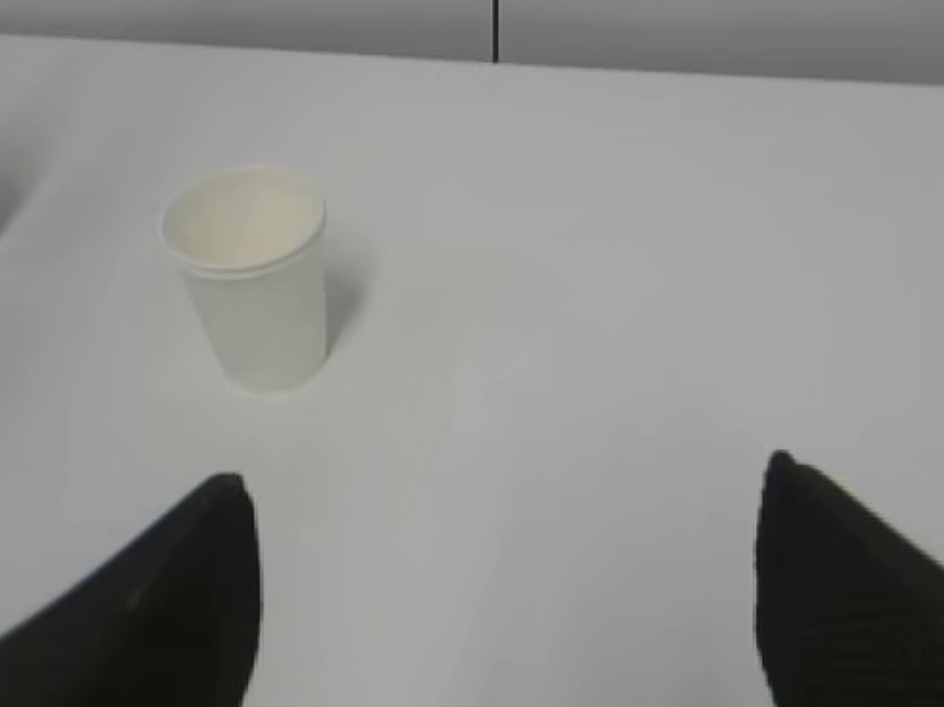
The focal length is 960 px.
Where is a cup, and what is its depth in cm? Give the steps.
Pixel: (243, 235)
Edge pixels: (220, 172), (313, 372)
Span in pixels = √((313 - 220)² + (372 - 172)²) = 221 px
True span ≈ 10.4 cm
Distance from the camera = focal length × true span / span in pixels = 960 × 10.4 / 221 = 45.2 cm
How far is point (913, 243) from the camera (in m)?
0.56
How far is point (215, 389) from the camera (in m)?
0.47
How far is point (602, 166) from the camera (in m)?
0.61
